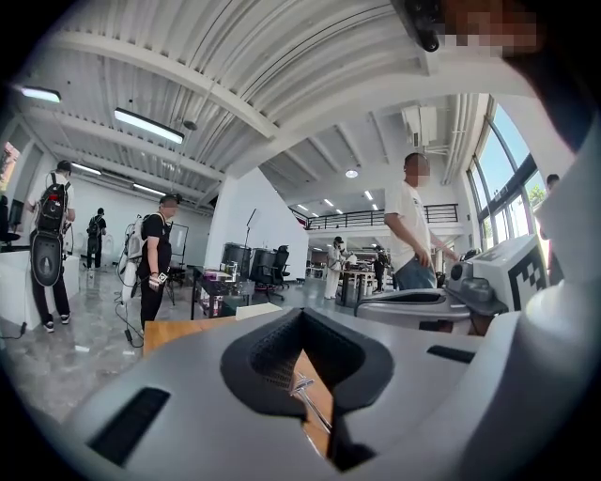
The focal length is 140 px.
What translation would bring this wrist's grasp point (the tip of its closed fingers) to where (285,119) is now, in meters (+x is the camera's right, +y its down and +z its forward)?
(-0.235, -1.712, 1.504)

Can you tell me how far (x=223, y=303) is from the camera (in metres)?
2.019

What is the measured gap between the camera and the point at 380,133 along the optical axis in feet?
15.469

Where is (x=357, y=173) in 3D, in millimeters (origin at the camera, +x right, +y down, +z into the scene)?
(2728, -3223, 6286)

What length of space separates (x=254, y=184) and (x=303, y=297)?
11.907 ft

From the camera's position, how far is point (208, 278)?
4.314 feet

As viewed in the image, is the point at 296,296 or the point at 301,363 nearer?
the point at 301,363

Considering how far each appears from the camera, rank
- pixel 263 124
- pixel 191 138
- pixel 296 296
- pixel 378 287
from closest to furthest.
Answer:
pixel 263 124 < pixel 191 138 < pixel 296 296 < pixel 378 287

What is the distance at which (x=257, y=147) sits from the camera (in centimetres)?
198.6

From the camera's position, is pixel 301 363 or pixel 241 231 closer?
pixel 301 363

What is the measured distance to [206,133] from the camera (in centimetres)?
179.2

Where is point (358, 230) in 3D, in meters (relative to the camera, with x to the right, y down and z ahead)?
(2.933, -0.444, 7.000)

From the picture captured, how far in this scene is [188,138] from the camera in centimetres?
178.9

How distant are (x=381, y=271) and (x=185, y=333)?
5.662m

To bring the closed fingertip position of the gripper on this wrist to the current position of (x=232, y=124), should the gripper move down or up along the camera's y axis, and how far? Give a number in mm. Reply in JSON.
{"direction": "up", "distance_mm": 1795}

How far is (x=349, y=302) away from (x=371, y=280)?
2478 millimetres

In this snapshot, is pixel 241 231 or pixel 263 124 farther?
pixel 241 231

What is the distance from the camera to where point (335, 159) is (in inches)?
287.74

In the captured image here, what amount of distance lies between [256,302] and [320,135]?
7.216m

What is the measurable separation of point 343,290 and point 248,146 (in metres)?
3.626

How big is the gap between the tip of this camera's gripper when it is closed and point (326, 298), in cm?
392.9

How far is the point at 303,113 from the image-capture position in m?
1.445

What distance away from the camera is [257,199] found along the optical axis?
4216 millimetres

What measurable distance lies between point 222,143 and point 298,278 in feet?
16.355

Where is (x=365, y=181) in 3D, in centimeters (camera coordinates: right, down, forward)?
(357.8, -320.1, 716.5)

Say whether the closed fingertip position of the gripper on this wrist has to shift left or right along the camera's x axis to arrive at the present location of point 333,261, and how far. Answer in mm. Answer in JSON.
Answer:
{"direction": "right", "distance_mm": 819}

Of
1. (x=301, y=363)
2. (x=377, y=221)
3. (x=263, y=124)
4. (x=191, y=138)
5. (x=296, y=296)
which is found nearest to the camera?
(x=301, y=363)
